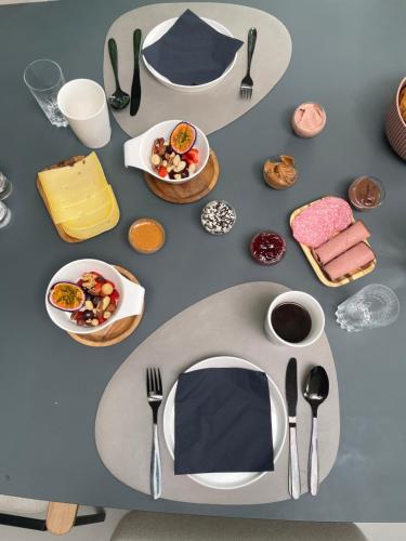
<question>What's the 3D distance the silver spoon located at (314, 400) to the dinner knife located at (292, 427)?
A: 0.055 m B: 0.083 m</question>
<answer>A</answer>
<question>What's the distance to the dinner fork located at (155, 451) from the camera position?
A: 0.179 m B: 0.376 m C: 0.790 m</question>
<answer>C</answer>
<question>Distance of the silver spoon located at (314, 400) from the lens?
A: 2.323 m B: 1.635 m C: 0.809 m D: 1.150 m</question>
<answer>C</answer>
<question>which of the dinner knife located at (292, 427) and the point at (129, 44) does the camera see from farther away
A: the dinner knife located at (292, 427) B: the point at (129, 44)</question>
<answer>B</answer>
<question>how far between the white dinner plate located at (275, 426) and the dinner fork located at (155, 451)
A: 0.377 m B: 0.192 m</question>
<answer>B</answer>
